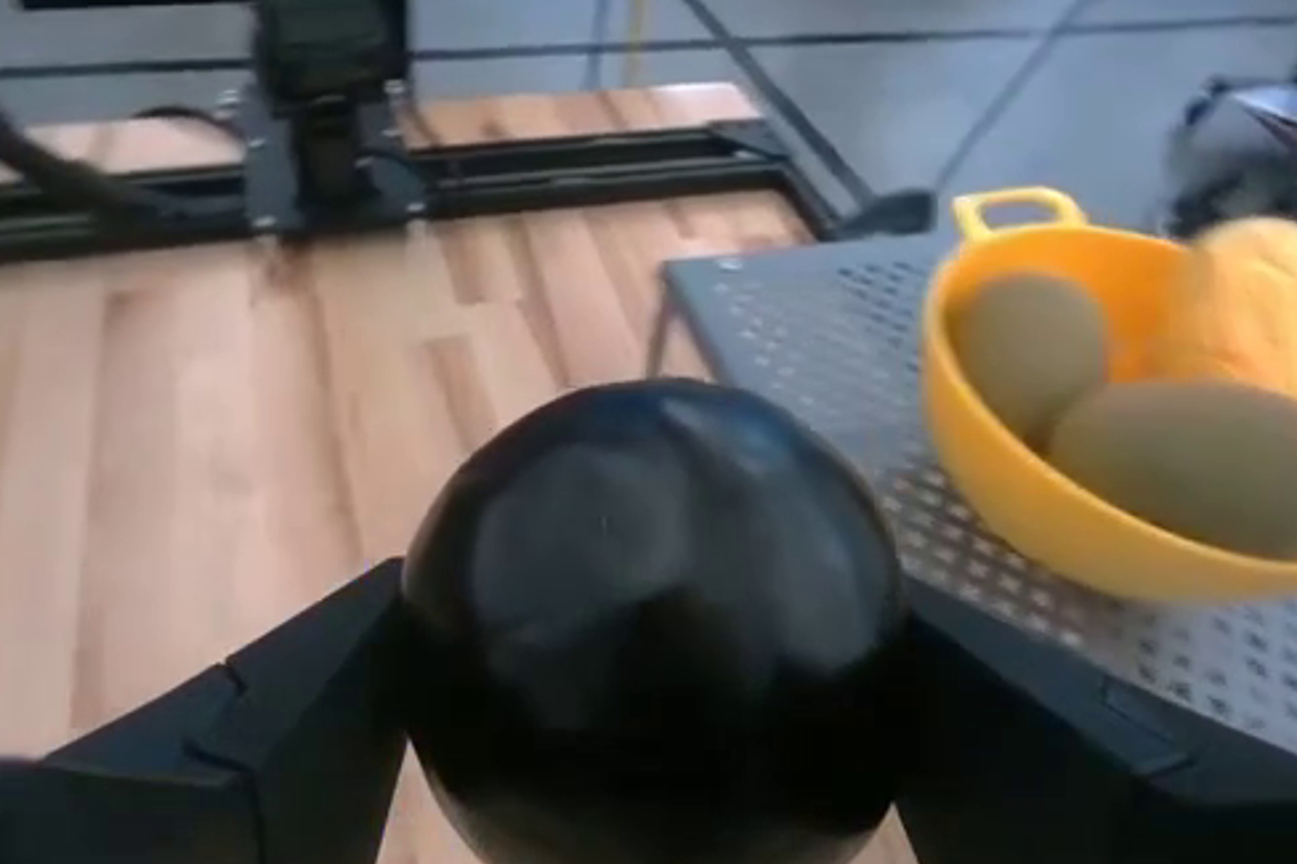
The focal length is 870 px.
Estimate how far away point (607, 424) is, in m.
0.09
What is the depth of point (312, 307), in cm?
59.0
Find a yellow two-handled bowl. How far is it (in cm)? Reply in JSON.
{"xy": [1104, 548], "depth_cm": 23.9}
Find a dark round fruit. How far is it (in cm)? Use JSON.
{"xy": [657, 615], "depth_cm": 7.6}
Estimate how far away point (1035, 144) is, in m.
2.64
